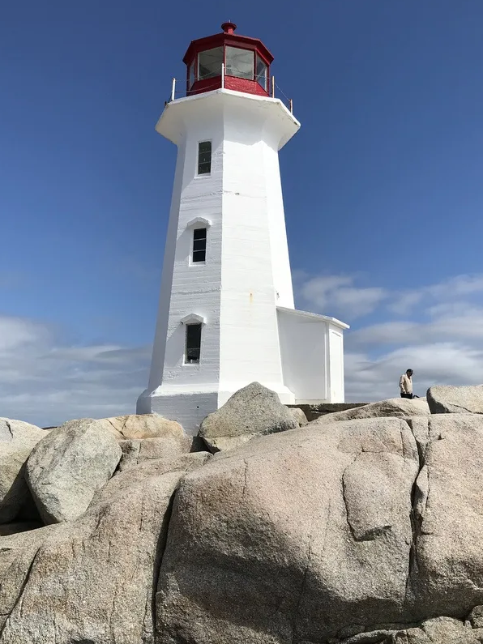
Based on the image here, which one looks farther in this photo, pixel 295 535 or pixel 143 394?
pixel 143 394

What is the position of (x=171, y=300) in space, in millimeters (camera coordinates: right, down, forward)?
(-2348, -739, 20675)

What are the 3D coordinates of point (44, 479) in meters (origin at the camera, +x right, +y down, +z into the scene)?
(-3.62, 2.89, 11.45)

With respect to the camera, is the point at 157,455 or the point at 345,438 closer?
the point at 345,438

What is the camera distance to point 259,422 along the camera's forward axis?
14.1 m

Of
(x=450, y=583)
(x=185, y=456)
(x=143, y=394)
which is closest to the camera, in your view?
(x=450, y=583)

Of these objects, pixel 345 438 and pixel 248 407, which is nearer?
pixel 345 438

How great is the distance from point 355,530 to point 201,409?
10712 mm

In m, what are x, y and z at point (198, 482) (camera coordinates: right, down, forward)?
(-0.65, 2.39, 9.26)

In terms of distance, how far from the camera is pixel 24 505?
41.7 ft

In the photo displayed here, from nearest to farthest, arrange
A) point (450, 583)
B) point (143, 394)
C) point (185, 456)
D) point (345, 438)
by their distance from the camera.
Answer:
point (450, 583) → point (345, 438) → point (185, 456) → point (143, 394)

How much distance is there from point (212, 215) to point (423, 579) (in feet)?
48.4

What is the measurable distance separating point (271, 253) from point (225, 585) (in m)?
13.7

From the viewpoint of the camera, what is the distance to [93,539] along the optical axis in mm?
9290

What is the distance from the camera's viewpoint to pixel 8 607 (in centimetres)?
893

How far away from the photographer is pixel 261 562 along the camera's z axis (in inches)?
335

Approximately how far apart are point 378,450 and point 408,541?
147 cm

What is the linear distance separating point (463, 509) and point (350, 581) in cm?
190

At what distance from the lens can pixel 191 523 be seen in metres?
8.91

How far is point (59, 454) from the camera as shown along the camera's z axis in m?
11.9

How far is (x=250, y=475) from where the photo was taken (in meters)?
9.08

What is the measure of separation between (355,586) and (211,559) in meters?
1.98

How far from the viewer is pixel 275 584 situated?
849 cm
